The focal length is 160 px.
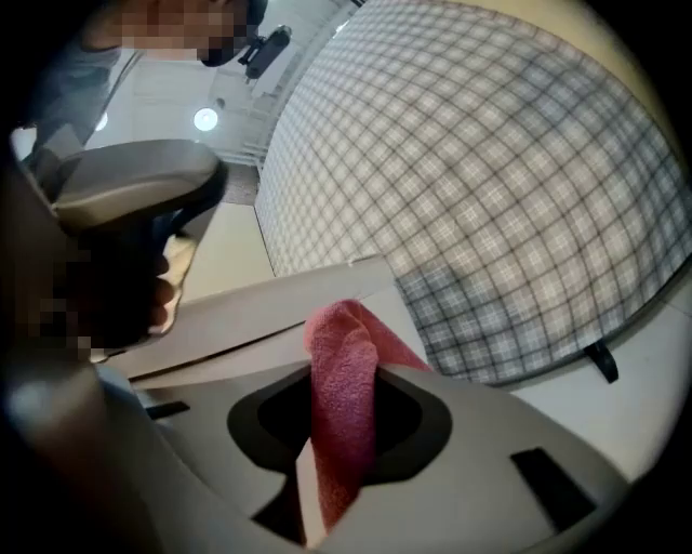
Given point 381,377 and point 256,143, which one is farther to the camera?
point 256,143

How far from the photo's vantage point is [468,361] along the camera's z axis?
34.6 cm

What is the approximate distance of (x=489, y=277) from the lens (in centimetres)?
30.1

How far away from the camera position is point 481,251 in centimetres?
30.6

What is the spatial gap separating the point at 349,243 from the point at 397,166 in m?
0.298

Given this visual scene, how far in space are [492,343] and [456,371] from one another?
0.130m

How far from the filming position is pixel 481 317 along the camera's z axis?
321 mm

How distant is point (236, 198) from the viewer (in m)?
2.917

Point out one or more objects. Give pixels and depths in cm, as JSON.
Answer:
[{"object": "cloth", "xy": [344, 388], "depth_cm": 7.9}]

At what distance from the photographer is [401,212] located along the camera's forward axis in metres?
0.428

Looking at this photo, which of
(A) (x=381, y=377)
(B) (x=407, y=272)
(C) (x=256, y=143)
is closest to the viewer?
(A) (x=381, y=377)

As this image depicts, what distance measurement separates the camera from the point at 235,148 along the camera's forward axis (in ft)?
10.340

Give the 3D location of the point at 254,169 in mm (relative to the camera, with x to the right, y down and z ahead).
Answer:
(-2503, -2986, 3660)

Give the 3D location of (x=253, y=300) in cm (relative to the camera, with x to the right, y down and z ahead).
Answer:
(-10.1, 2.4, 16.5)

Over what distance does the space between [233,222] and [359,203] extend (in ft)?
4.159

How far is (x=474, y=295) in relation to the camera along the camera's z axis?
0.330 meters

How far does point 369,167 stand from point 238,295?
0.526 metres

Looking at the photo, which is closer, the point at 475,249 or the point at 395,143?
the point at 475,249
